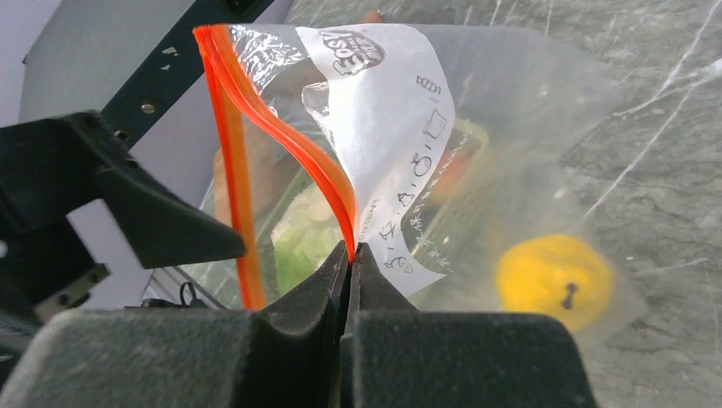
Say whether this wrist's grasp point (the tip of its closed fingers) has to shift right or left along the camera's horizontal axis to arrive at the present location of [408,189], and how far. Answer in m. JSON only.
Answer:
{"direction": "right", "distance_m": 0.021}

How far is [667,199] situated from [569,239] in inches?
3.16

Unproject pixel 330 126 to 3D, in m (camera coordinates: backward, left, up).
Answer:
(-0.126, 0.013, 0.026)

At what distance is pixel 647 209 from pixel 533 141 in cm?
11.6

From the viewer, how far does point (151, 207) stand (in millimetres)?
209

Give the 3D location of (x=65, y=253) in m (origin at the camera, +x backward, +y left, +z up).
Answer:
(-0.205, 0.170, -0.029)

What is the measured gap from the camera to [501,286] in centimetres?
34.8

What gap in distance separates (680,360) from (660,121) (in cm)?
19.8

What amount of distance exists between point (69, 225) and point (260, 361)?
237mm

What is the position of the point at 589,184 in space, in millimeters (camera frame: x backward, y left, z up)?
(-340, -206, 17)

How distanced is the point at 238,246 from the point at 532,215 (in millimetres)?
275

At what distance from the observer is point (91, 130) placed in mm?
208

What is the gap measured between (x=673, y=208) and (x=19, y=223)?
43.6 cm

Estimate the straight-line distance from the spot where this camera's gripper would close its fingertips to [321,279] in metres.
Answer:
0.049

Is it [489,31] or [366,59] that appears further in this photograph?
[489,31]

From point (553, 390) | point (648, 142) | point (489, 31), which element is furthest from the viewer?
point (489, 31)

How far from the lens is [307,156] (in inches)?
4.78

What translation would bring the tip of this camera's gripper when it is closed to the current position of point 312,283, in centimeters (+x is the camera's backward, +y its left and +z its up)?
(5.3, 0.9, -0.3)

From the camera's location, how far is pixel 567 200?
1.136 ft

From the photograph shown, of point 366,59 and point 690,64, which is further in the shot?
point 690,64

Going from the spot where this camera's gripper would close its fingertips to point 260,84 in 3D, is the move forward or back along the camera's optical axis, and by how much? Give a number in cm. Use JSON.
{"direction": "back", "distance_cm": 1.9}

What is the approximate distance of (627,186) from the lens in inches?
12.64

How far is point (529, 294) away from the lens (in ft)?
1.076

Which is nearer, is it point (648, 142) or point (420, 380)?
point (420, 380)

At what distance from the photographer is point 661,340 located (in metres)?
0.274

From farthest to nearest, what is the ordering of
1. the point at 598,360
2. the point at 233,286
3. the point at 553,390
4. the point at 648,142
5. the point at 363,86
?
the point at 233,286
the point at 648,142
the point at 598,360
the point at 363,86
the point at 553,390

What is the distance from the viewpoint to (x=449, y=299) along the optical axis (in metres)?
0.372
